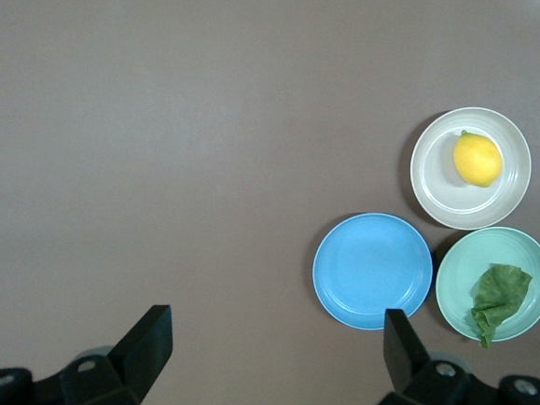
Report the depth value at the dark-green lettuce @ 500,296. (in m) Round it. About 0.61 m.
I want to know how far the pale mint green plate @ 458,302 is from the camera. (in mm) 615 mm or so.
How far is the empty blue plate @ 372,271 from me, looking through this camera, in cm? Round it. Maybe 61 cm.
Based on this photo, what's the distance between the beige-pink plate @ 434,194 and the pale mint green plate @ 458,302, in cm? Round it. Straight line: 19 cm.
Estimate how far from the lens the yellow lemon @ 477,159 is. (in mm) Depth: 547 mm.
